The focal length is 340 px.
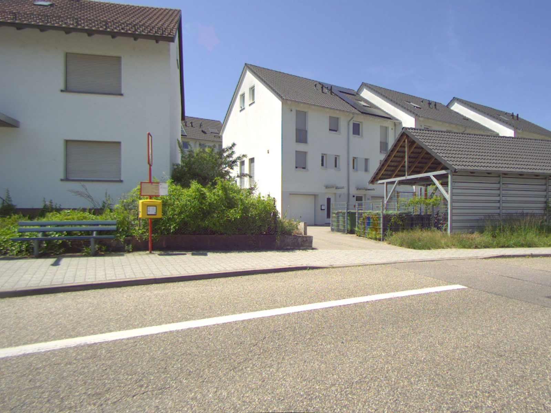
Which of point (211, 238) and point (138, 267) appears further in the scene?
point (211, 238)

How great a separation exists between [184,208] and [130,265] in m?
2.55

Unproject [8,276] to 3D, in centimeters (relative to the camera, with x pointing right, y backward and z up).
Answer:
(-462, -606, -116)

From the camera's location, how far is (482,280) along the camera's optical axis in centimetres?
684

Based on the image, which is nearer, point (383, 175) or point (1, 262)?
point (1, 262)

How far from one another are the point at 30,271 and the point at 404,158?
46.4ft

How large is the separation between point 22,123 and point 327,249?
10335 mm

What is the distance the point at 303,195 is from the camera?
24438 mm

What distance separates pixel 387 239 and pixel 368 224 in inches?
56.4

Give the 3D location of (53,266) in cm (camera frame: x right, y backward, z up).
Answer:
(-439, -690, -114)

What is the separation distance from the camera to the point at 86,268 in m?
6.69

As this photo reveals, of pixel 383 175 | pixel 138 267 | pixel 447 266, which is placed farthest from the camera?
pixel 383 175

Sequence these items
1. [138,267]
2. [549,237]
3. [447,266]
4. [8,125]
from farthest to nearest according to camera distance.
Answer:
[549,237]
[8,125]
[447,266]
[138,267]

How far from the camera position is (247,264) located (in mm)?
7531

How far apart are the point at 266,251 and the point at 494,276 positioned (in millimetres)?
5501

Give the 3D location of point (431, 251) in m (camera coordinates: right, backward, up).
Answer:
(4.85, -10.35, -1.35)

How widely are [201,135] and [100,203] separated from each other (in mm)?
38432

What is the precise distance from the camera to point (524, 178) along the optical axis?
13.8 metres

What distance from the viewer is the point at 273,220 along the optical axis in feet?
33.3

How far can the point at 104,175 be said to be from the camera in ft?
38.0

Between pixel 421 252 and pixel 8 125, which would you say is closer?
pixel 421 252

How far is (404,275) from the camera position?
7.18 meters

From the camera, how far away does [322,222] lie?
24.5 meters
